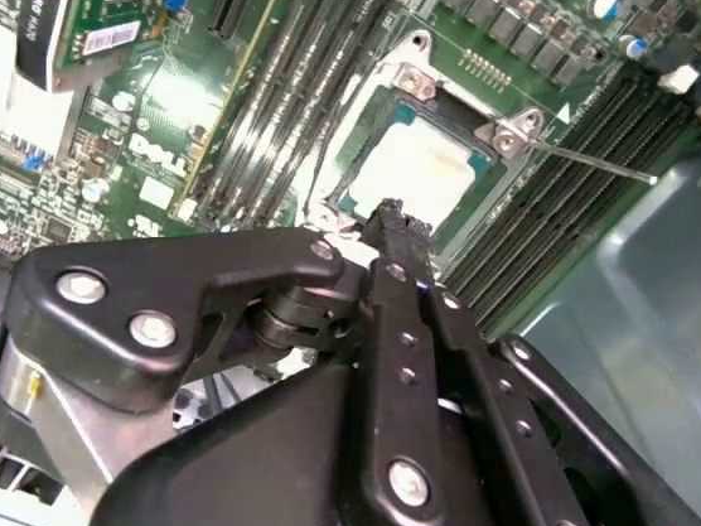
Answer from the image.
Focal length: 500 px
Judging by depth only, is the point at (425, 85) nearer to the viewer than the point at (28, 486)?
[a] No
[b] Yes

b

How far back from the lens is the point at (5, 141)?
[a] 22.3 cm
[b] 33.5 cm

a

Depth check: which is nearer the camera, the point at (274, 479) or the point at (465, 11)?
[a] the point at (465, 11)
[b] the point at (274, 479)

b

